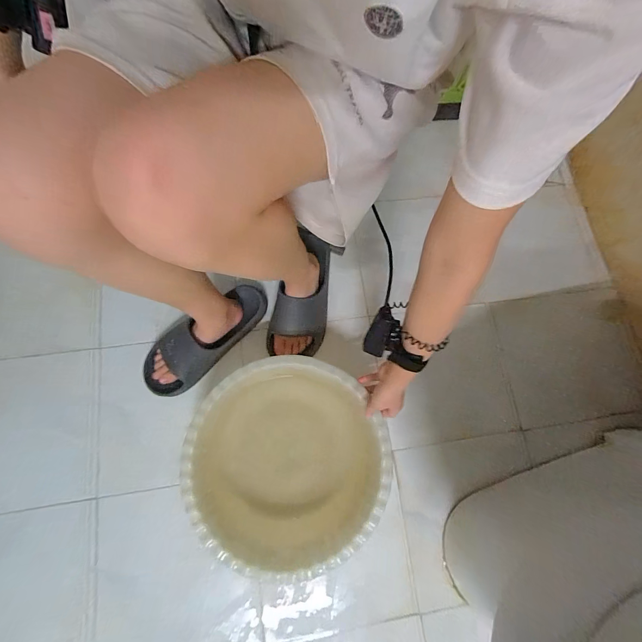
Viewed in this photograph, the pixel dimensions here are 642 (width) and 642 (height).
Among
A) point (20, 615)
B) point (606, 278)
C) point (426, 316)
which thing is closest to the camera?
point (426, 316)

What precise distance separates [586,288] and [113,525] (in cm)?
120.6

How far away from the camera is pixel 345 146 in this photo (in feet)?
1.060

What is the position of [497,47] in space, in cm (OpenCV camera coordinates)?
(9.5, -14.8, 16.8)

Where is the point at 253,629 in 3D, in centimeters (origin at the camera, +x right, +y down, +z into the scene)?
(-12.0, 54.6, 55.1)

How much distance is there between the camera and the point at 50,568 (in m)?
0.550

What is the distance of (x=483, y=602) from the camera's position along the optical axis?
22.20 inches

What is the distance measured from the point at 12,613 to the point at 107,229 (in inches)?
27.92

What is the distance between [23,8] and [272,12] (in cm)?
31.2

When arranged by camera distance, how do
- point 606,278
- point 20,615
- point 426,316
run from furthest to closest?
point 606,278, point 20,615, point 426,316

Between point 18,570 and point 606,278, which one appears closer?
point 18,570

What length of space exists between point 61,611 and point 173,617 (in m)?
0.184

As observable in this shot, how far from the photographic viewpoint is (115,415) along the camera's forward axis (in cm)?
65.1

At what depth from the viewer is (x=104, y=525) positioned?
1.933 feet

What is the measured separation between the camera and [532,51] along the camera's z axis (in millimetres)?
150

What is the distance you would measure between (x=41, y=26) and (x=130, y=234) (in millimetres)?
322

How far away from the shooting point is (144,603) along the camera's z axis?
573 millimetres

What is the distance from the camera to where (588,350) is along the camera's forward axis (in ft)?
2.590

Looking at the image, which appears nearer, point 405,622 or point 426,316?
point 426,316

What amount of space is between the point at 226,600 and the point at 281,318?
544 millimetres

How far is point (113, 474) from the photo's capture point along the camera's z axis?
622 mm

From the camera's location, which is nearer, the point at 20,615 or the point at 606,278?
the point at 20,615

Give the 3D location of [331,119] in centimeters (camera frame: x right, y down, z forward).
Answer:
(0.9, -18.6, 28.8)
